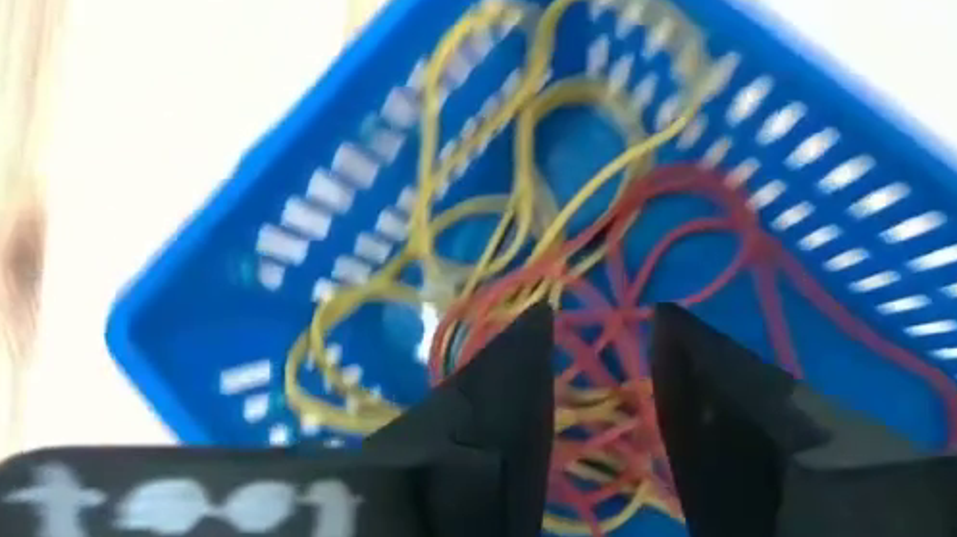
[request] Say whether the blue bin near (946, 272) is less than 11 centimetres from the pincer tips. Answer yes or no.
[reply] yes
